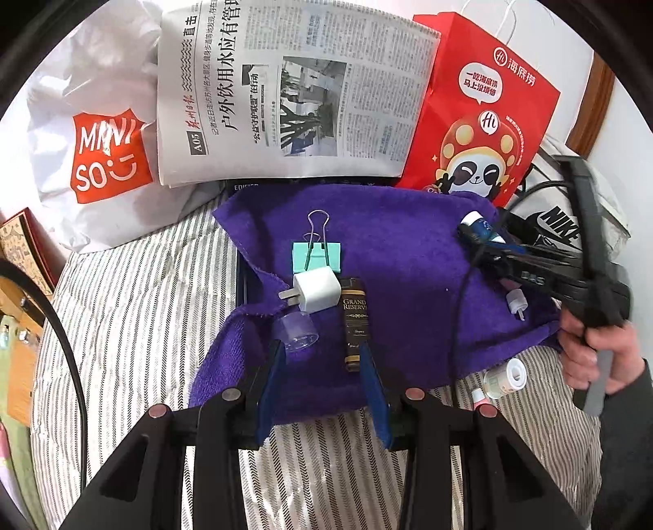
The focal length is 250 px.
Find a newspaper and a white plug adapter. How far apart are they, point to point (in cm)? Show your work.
Newspaper: at (285, 89), depth ≈ 17.7 cm
White plug adapter: at (316, 291), depth ≈ 17.8 cm
Difference across the image ≈ 18.4 cm
Depth difference = 17.8 - 17.7 = 0.1 cm
Straight-line distance = √(difference across the image² + depth difference²) = √(18.4² + 0.1²) = 18.4 cm
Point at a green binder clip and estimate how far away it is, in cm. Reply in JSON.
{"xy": [316, 254], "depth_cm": 21.3}
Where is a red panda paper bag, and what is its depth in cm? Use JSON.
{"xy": [481, 110], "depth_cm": 20.6}
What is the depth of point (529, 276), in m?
0.142
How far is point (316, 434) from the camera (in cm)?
14.5
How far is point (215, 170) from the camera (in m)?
0.152
